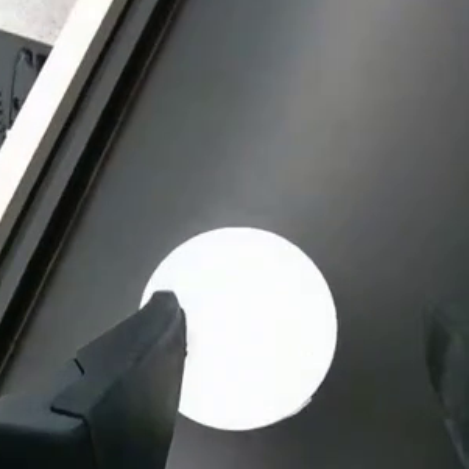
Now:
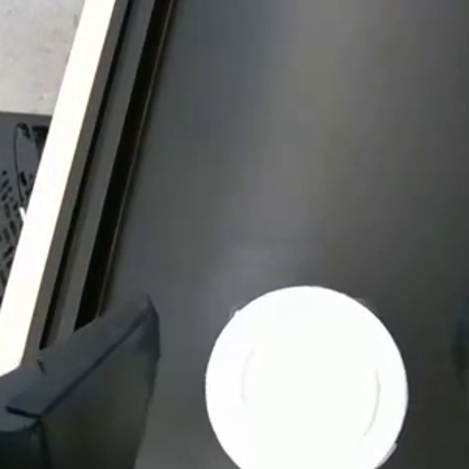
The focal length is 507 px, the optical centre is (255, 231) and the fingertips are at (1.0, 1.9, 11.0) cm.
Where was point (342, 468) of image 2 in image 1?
[268, 407]
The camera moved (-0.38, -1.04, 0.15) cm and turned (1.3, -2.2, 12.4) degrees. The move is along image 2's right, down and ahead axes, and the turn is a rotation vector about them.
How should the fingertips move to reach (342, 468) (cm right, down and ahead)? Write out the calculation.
In image 1: (268, 407)
Lens distortion: small
Without the rotation = (268, 407) rotated by (-1.3, 2.2, -12.4) degrees = (327, 411)
Shift in y = 411 - 468 = -57 px
Pixels from centre = 411 - 231 = 180 px
Depth = (focal length · move down - pixels from centre · move ahead) / shift = (507 · (-1.04) - 180 · 0.15) / (-57) = (-527.28 - 27) / (-57) = -554.28 / (-57) = 9.7 cm
Right of the camera = (x - centre x) · depth / focal length = (342 - 255) · 9.7 / 507 = 1.7 cm
Down from the camera = (y - centre y) · depth / focal length = (468 - 231) · 9.7 / 507 = 4.5 cm
Offset = (right, down, depth) - fingertips = (1.7, 4.5, 9.7) - (1.0, 1.9, 11.0) = (0.7, 2.6, -1.3) cm
Would closing now pinch that exact spot? no
